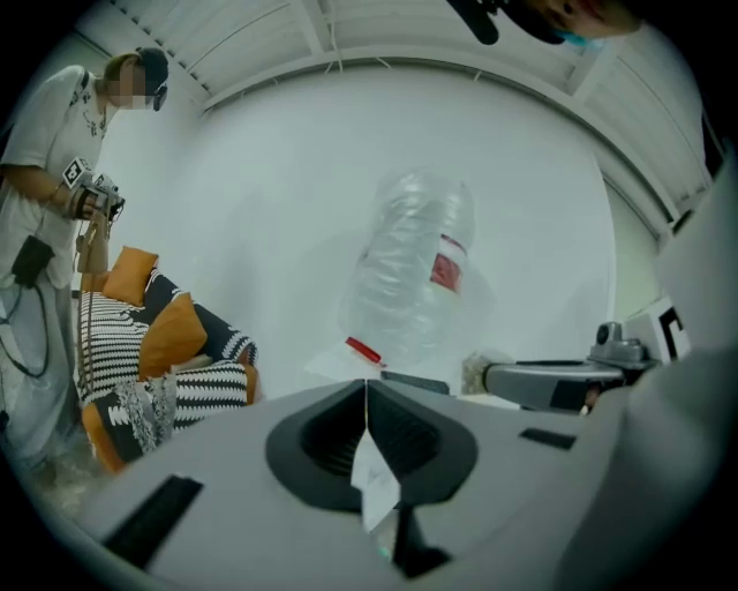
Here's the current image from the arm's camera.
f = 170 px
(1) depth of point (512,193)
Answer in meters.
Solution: Approx. 0.556 meters.
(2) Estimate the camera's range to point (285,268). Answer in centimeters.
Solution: Approx. 69.5 centimeters.
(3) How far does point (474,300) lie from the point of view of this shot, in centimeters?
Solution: Approx. 55.6 centimeters.
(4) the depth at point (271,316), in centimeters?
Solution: Approx. 68.6 centimeters.
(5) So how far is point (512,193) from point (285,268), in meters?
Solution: Approx. 1.035 meters.
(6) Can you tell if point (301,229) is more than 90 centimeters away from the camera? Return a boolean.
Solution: False
